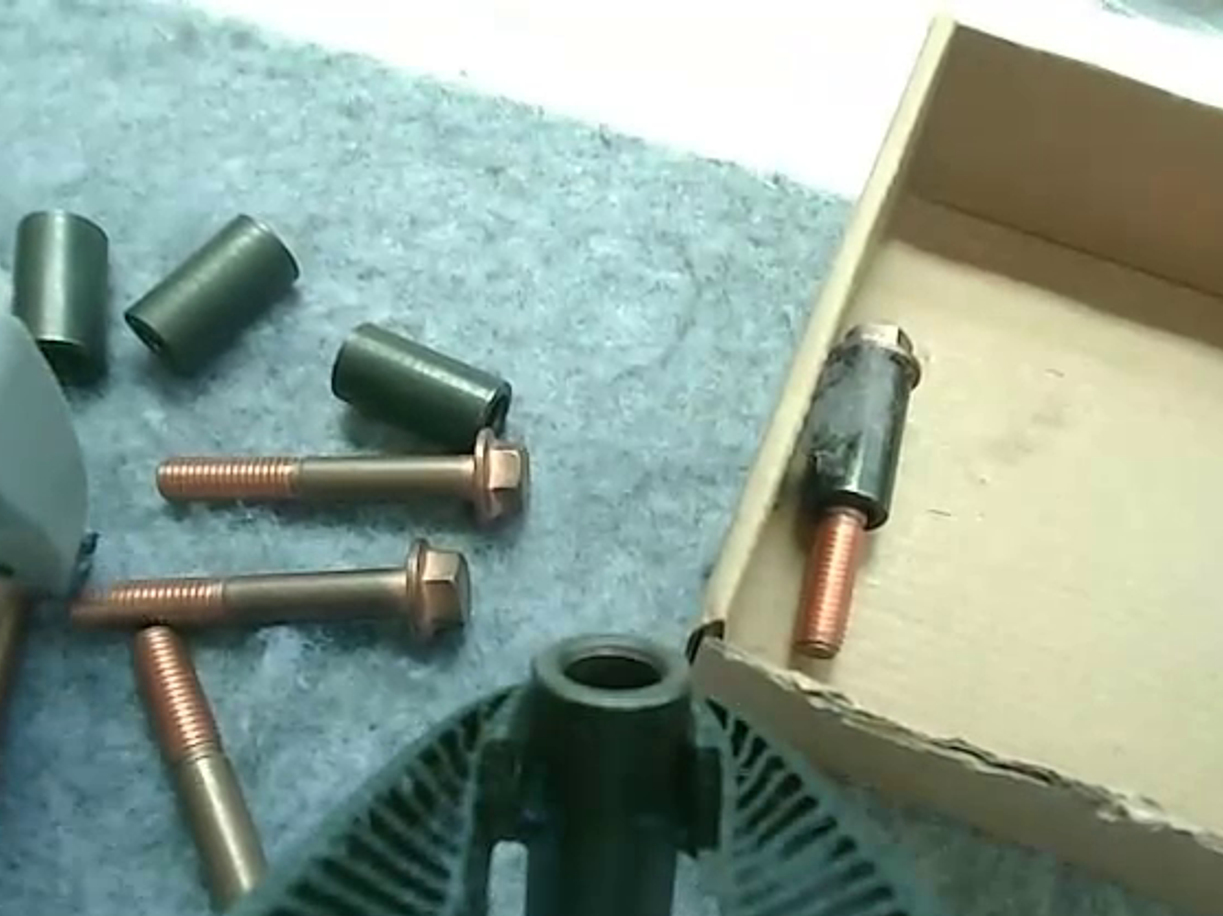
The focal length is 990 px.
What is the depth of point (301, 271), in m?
0.23
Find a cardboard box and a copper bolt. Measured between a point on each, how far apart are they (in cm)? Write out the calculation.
Cardboard box: at (1085, 664), depth ≈ 20.3 cm
Copper bolt: at (490, 477), depth ≈ 19.8 cm
Difference across the image ≈ 12.7 cm
Depth difference = 20.3 − 19.8 = 0.5 cm
Distance = √(difference across the image² + depth difference²) = √(12.7² + 0.5²) = 12.7 cm
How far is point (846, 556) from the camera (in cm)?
19.7
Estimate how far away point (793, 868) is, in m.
0.09
